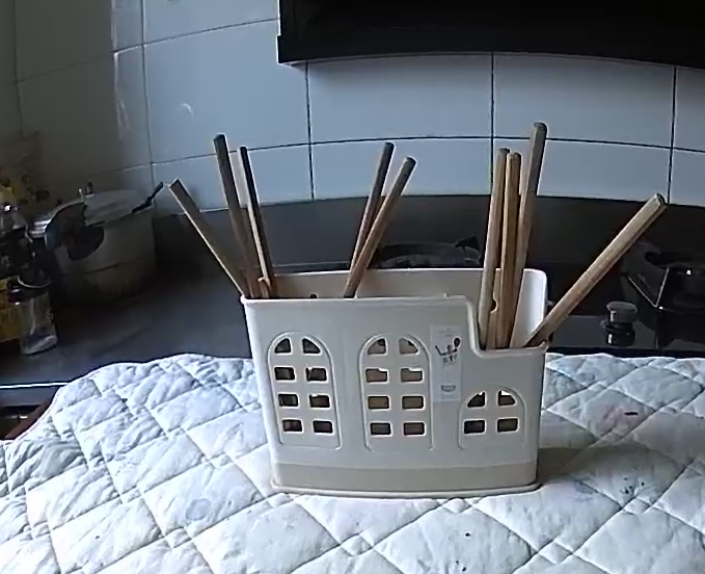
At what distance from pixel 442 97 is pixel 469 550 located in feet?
3.047

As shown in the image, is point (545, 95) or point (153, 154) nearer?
point (545, 95)

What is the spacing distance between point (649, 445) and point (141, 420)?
46.0cm

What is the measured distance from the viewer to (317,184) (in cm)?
121.7

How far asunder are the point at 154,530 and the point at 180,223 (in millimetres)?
911

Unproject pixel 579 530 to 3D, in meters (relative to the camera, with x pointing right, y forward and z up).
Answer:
(0.145, 0.368, -0.153)

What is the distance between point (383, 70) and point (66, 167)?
0.690 meters

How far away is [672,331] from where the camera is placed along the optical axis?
0.767m

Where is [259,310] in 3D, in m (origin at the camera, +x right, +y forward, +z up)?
(-0.060, 0.410, -0.014)

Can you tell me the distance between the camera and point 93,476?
0.493m

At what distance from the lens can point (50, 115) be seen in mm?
1262

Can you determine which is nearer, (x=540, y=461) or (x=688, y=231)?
(x=540, y=461)

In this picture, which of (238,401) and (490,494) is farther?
(238,401)

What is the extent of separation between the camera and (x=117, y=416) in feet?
1.988

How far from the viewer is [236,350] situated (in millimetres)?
811

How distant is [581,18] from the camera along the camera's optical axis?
3.230 feet

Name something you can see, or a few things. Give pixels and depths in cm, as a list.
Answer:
- stove [703, 297]: 83.4 cm

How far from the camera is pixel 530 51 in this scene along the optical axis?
101.5cm
